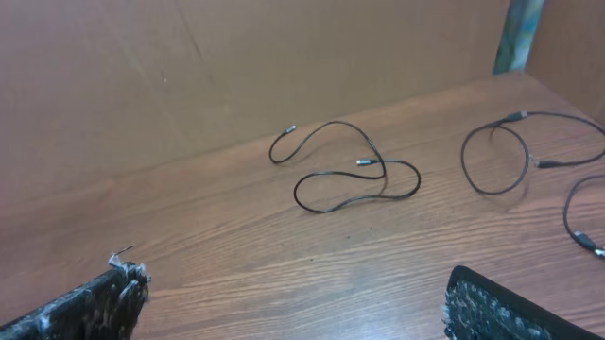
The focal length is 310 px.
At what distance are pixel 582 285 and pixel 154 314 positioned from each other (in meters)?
0.654

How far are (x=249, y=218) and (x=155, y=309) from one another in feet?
0.757

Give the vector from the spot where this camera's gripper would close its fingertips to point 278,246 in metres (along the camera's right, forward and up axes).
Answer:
(-0.040, 0.476, -0.110)

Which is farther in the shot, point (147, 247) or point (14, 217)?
point (14, 217)

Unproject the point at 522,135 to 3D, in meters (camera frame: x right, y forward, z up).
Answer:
(0.447, 0.611, 0.066)

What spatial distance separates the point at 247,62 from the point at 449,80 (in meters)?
0.499

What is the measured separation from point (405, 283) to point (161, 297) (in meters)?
0.425

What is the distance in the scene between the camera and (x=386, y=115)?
757mm

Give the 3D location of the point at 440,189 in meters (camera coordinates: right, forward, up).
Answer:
(0.262, 0.568, -0.039)

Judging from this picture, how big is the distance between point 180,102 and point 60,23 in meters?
0.259

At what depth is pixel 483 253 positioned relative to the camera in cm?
46.9

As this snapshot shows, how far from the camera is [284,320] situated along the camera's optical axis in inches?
18.63

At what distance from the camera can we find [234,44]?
2.138ft

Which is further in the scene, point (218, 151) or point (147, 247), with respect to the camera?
point (218, 151)

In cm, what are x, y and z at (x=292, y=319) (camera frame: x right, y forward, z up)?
(-1.1, 47.1, -23.4)

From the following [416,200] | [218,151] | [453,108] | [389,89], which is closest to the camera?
[416,200]

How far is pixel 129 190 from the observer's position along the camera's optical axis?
0.800 meters

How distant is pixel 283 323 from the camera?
470mm

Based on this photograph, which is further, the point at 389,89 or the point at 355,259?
the point at 389,89

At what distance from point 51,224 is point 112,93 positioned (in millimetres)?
390

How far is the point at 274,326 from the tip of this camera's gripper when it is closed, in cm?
43.2

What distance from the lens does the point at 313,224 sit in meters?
0.586

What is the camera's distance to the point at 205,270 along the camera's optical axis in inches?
22.50

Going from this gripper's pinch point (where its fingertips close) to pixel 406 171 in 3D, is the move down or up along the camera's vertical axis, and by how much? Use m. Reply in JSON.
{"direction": "up", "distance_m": 0.029}

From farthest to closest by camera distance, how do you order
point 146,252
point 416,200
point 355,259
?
point 146,252, point 416,200, point 355,259

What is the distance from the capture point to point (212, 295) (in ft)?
1.747

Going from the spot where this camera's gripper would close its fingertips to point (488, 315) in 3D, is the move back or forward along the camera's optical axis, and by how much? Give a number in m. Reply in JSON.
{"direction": "back", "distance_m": 0.019}
